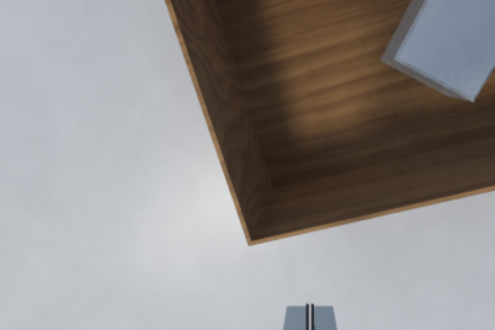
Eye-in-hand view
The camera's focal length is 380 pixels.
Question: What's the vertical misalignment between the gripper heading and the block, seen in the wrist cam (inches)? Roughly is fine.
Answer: 4 inches up.

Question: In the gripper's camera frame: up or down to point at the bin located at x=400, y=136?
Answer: Up.

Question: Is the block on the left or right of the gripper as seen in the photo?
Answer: Right.

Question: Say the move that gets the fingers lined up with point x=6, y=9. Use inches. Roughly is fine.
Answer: 7 inches left / 5 inches up.

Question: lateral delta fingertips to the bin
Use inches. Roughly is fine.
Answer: 2 inches right.

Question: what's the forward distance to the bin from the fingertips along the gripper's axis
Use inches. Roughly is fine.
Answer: 5 inches.

